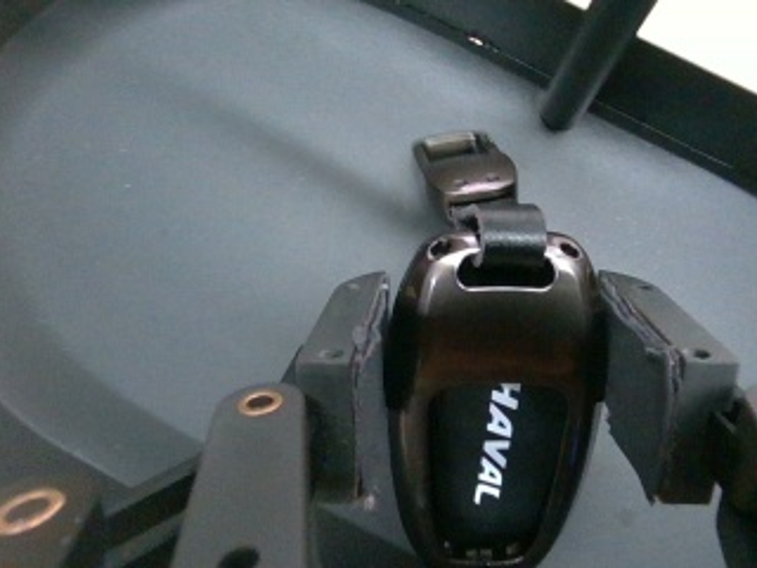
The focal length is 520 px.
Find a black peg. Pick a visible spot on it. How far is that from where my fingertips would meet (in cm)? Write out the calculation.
Where the fingertips would meet: pixel (489, 313), depth ≈ 11.2 cm
Black peg: pixel (592, 60), depth ≈ 11.7 cm
Ahead = object depth − fingertip depth = 11.7 − 11.2 = 0.5 cm
Right of the fingertips ≈ 2.4 cm
Down from the fingertips ≈ -5.8 cm
Straight-line distance = √(ahead² + right² + down²) = √(0.5² + 2.4² + (-5.8)²) = 6.3 cm
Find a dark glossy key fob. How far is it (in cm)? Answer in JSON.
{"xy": [493, 391], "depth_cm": 8.8}
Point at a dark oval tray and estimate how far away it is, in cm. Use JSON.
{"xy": [162, 178], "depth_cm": 14.3}
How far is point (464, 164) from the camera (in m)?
0.14
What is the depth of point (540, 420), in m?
0.09
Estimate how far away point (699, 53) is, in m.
0.16
